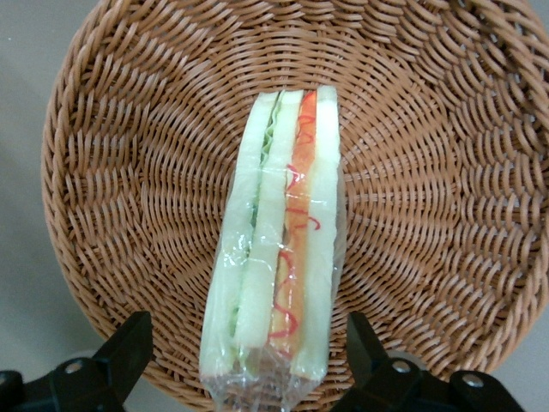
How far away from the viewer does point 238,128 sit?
0.720ft

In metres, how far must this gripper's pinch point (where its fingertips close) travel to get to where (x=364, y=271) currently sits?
0.095

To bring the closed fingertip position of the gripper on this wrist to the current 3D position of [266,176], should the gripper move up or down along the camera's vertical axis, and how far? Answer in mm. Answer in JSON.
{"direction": "up", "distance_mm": 67}

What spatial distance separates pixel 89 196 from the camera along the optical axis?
214 millimetres

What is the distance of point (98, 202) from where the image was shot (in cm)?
21.9

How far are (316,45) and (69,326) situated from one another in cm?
29.7

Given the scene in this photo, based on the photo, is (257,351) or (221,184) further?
(221,184)

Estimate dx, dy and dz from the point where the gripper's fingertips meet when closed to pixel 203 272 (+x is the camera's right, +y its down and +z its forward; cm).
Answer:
(-4.1, -0.8, 7.7)

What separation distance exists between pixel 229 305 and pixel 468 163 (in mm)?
169

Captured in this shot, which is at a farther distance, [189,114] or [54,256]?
[54,256]

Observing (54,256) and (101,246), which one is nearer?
(101,246)

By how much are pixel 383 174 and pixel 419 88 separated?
0.179 feet

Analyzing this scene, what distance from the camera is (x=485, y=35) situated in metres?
0.158

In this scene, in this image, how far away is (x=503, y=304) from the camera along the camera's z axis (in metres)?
0.181

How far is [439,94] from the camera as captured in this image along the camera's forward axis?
19.7 centimetres

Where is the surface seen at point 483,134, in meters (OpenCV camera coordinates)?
(0.117, -0.043, 0.187)

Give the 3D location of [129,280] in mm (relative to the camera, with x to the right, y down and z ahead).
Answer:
(-102, 48, 230)

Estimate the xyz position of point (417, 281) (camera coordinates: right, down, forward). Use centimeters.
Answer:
(9.4, 4.7, 22.2)

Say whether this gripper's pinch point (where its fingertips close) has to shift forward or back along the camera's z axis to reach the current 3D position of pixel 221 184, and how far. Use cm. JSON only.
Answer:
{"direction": "forward", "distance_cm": 6.5}

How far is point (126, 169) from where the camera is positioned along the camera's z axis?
23.1 cm

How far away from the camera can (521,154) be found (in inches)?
6.77

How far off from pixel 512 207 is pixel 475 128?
0.049m

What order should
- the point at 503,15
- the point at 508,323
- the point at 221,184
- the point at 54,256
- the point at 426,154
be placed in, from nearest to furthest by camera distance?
the point at 503,15 → the point at 508,323 → the point at 426,154 → the point at 221,184 → the point at 54,256

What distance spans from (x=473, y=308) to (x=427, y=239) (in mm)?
48

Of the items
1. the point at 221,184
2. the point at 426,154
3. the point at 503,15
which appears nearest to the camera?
the point at 503,15

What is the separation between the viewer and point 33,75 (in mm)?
242

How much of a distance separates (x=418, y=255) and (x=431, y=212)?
30 mm
